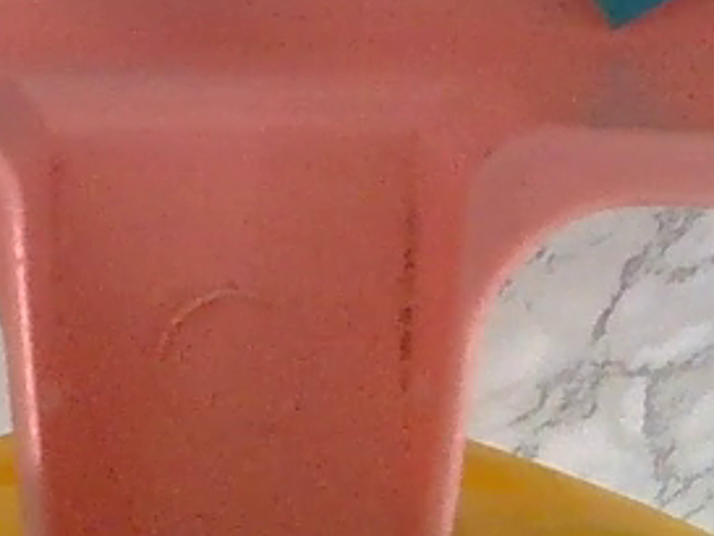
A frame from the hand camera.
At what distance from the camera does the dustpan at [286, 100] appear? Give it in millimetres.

62 millimetres

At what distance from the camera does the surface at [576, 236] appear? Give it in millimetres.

133 millimetres

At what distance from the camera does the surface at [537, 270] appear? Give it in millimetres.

135 millimetres

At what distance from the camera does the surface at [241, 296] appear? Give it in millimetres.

61 millimetres

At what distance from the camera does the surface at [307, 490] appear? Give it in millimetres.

67 millimetres

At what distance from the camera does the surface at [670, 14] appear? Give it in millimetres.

80 millimetres

